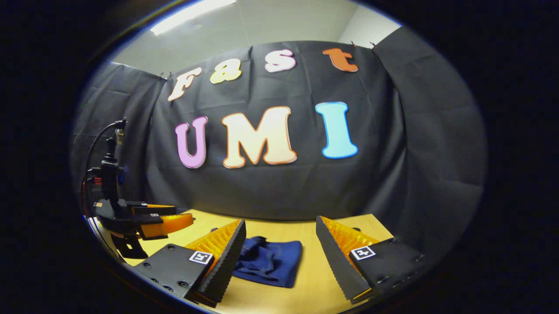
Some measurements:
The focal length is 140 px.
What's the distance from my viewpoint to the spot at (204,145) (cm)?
Somewhere near 68.5 cm.

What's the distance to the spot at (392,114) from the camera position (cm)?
Roughly 54.6 cm from the viewpoint.

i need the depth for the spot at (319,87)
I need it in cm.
About 63.1 cm from the camera.

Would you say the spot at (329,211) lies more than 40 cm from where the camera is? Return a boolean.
true

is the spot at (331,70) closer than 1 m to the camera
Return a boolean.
true

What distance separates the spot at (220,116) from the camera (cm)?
It's roughly 70.0 cm from the lens.

